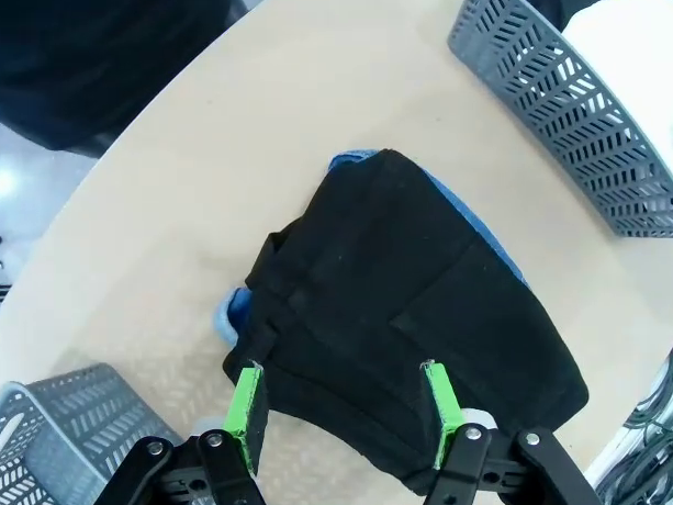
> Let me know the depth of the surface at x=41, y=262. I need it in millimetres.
It's roughly 316 millimetres from the lens.
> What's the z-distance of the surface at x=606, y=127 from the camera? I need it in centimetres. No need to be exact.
The surface at x=606, y=127 sits about 25 centimetres away.
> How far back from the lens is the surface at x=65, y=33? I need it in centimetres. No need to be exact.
25 centimetres from the camera.
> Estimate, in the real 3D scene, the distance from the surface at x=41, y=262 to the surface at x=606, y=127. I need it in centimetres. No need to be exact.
The distance is about 52 centimetres.
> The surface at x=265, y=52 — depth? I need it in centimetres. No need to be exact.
Around 33 centimetres.
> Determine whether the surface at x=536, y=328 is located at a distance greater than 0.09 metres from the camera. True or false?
true
